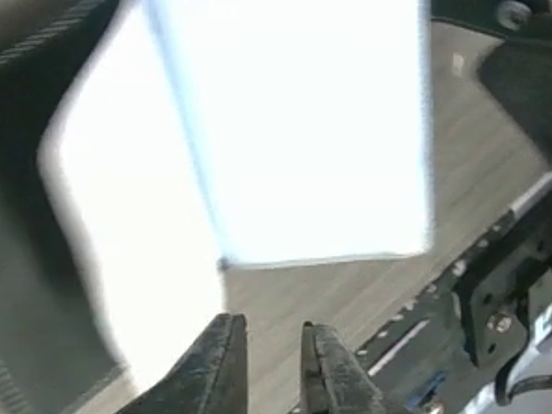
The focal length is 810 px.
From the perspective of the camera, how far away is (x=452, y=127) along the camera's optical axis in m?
0.307

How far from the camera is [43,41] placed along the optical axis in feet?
0.599

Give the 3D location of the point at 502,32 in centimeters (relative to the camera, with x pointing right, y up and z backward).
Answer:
(6.7, 5.1, -23.8)

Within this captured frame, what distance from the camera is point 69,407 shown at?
0.774ft

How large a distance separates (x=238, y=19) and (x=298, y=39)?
1.5cm

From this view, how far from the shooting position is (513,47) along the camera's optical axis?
0.211 meters

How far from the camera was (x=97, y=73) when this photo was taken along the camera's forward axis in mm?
170

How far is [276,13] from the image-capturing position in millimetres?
185

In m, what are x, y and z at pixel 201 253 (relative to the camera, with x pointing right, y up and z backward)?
(-0.020, -0.013, -0.217)

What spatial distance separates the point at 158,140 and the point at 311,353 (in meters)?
0.088

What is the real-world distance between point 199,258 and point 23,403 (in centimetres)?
6.6

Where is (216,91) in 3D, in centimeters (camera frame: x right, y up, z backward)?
(-1.5, 2.8, -19.9)

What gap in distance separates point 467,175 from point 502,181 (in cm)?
2.9

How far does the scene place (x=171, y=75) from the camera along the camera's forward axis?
196 millimetres

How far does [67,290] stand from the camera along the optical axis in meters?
0.216

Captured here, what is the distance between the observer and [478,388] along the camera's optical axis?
16.50 inches
